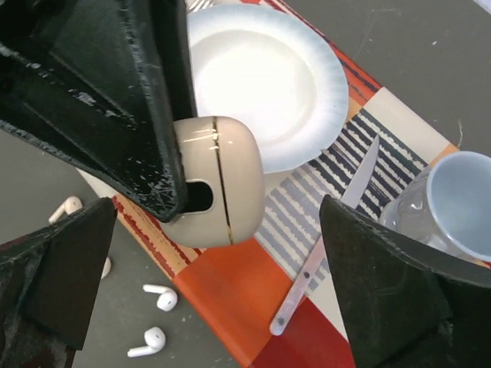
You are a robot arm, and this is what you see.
Prompt: Determine if the end effector, advanced 60 millimeters along its pointing direction, would still be short of the pale blue cup. Yes or no?
Response: Yes.

Prompt: Whether the pale blue cup is to the gripper's right. Yes or no?
Response: Yes.

